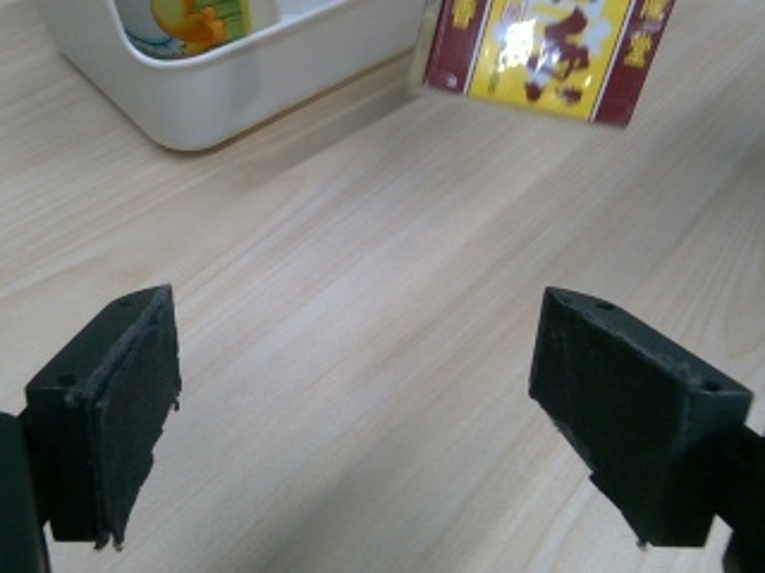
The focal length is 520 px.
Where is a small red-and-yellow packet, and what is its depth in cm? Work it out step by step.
Pixel: (551, 56)
Edges: (414, 63), (649, 63)
Apparent size = 649 − 414 = 235 px
Real size ≈ 5.9 cm
Distance from the camera = focal length × real size ÷ apparent size = 520 × 5.9 ÷ 235 = 13.1 cm
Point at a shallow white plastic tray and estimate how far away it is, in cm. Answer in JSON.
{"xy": [197, 99], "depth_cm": 20.0}
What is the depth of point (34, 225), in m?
0.206
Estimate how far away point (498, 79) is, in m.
0.136
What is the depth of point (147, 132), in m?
0.227
